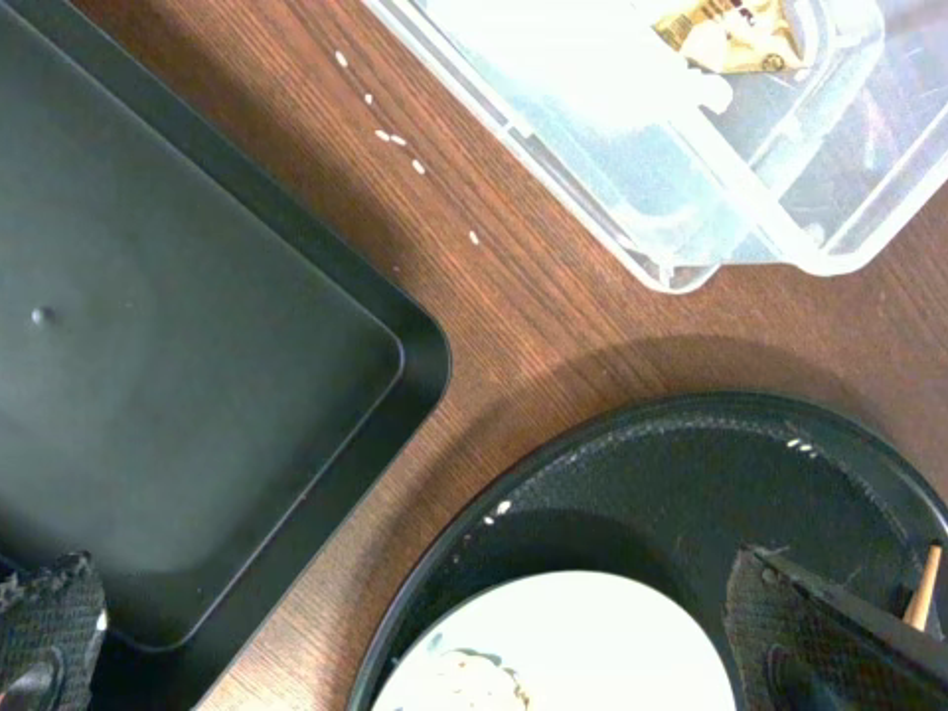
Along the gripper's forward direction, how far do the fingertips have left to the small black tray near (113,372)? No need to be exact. 6 in
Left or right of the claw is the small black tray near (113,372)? Left
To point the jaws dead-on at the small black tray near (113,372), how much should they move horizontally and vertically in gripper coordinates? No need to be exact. Left: 5 in, down: 2 in
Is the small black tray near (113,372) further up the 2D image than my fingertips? Yes
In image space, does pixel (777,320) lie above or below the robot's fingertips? Above
